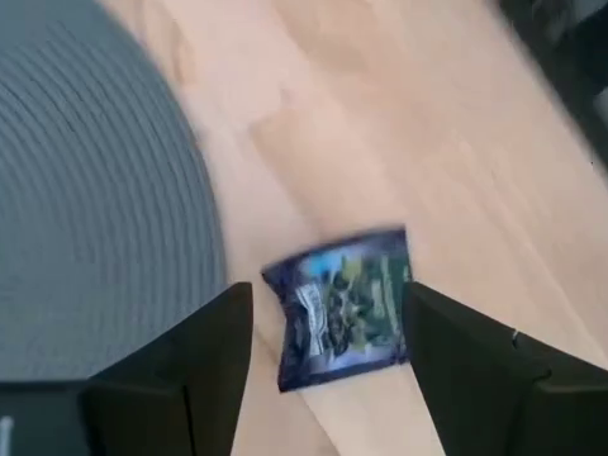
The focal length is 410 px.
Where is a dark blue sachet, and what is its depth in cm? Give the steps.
Pixel: (345, 322)
Edge pixels: (331, 242), (353, 375)
Size in the image = √((353 − 331)² + (375 − 242)²) = 135 px
Physical size ≈ 6.2 cm
Distance = focal length × physical size ÷ size in the image = 410 × 6.2 ÷ 135 = 18.8 cm
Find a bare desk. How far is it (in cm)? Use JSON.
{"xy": [492, 190], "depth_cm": 21.2}
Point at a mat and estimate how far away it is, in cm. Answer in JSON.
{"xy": [23, 190], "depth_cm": 18.3}
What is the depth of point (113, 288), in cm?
18.4
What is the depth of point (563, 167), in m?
0.218
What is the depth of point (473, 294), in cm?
20.5
